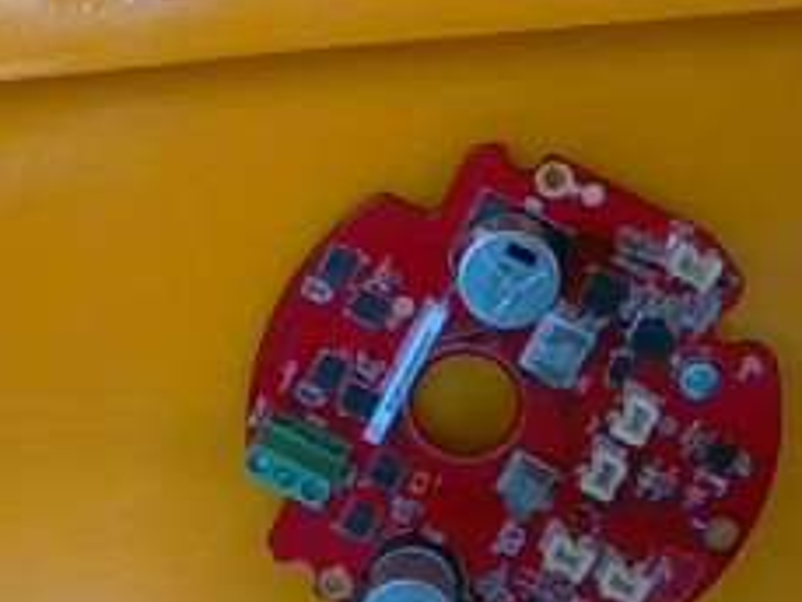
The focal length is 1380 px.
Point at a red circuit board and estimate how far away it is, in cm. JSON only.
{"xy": [344, 341], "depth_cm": 24.2}
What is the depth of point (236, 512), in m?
0.257
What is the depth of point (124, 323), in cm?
24.6
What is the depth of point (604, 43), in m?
0.232
